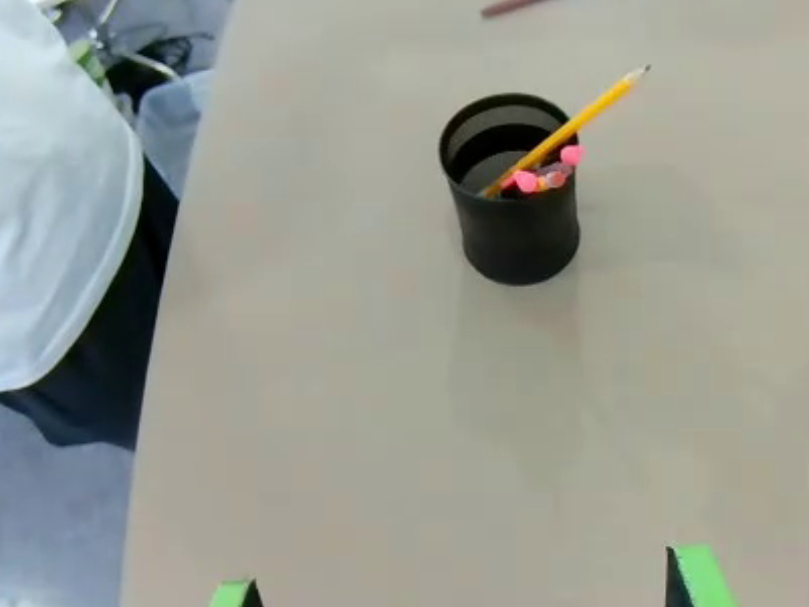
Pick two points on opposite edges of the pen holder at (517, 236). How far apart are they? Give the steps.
Physical span ≈ 12.6 cm
Edges: (495, 95), (529, 283)
Span in pixels = √((529 − 495)² + (283 − 95)²) = 191 px
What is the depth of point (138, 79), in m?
1.897
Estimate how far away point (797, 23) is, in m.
0.544
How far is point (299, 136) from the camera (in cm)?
57.6
